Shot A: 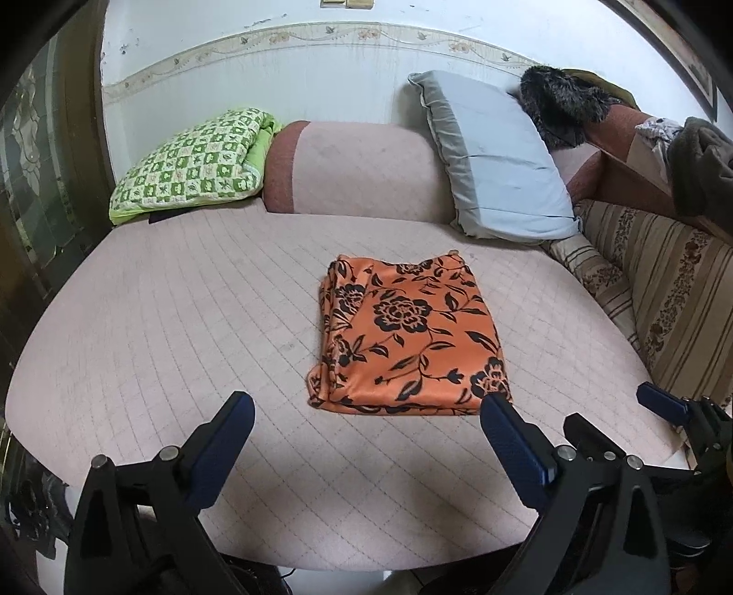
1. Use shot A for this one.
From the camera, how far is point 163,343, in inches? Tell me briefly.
The camera is 13.6 inches from point 163,343.
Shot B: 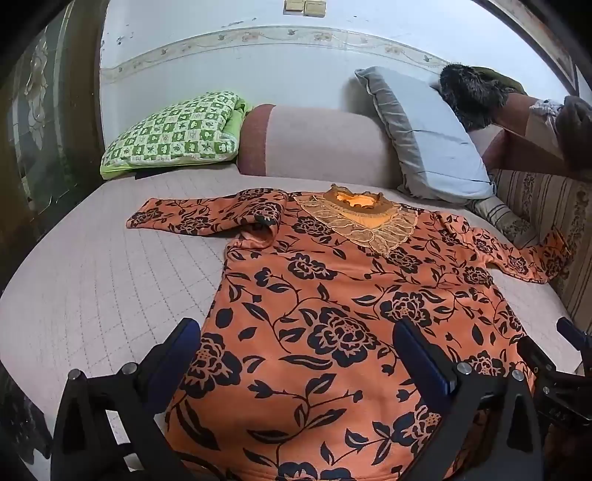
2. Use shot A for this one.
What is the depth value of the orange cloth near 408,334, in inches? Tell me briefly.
Approximately 14.4 inches.
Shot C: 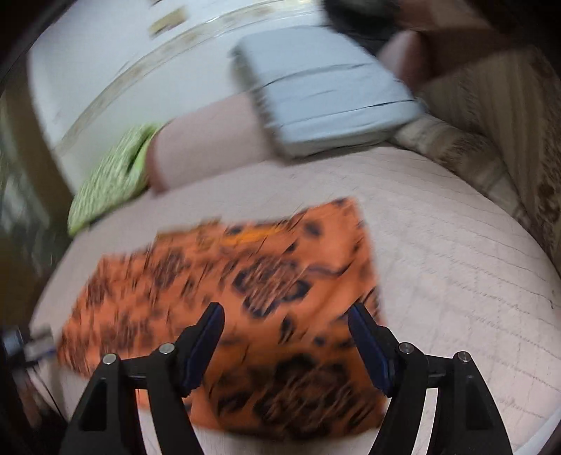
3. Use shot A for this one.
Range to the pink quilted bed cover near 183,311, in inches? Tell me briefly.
I'd estimate 15.7 inches.
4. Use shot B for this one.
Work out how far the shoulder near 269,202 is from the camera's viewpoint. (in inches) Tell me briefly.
15.6 inches.
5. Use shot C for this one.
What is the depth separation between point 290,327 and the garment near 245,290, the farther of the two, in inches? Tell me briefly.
1.6 inches farther.
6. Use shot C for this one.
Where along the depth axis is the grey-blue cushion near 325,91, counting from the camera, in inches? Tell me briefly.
I'd say 15.2 inches.
